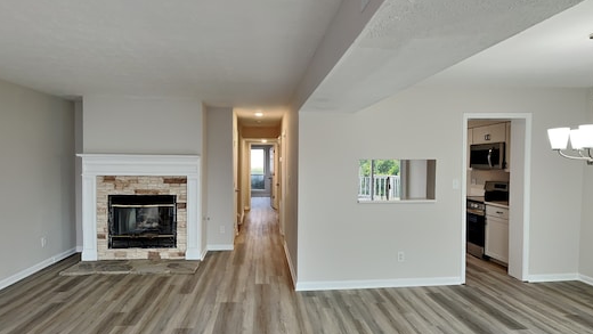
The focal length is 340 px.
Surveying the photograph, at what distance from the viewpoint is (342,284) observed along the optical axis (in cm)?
401

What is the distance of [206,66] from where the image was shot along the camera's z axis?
3.20 meters

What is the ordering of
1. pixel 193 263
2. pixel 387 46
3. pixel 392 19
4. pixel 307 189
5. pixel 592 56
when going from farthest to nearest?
pixel 193 263 > pixel 307 189 > pixel 592 56 > pixel 387 46 > pixel 392 19

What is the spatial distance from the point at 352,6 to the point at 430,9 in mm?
485

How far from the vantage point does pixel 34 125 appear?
4360 mm

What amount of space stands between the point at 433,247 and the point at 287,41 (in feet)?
10.0

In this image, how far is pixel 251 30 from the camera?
2.32 metres

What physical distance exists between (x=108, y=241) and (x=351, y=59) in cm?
453

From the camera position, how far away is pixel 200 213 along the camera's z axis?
5.00 meters

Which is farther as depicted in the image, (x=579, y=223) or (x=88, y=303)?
(x=579, y=223)

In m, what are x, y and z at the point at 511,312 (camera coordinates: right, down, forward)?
(2.13, 1.45, 3.37)

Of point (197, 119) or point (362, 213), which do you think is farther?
point (197, 119)

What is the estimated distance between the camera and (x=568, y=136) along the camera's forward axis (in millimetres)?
2758

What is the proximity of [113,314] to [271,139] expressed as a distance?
6163 millimetres

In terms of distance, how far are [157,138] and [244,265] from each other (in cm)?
224

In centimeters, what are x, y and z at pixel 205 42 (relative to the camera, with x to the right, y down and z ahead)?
(-68, -93, 257)

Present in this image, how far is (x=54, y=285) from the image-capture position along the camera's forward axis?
12.7 feet

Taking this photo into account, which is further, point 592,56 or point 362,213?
point 362,213

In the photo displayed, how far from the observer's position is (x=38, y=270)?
14.2 feet

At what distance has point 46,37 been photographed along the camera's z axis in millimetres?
2458

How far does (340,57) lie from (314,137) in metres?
2.10

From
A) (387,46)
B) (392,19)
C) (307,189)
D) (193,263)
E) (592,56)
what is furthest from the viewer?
(193,263)

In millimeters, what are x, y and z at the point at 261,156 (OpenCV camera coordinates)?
(-1496, -425, 14480)
